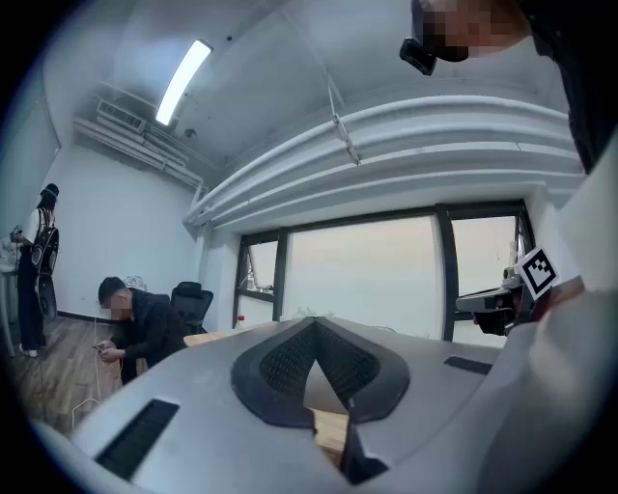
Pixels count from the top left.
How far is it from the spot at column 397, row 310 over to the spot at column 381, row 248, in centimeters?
Best guess: 55.0 centimeters.

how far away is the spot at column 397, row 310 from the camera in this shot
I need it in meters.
1.057 meters.

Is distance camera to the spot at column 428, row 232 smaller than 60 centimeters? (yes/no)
No.

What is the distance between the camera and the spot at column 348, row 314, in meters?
It's roughly 1.258 meters from the lens.

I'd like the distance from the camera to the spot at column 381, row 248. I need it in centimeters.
It's about 123.7 centimeters away.

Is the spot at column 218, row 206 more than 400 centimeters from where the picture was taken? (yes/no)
No.

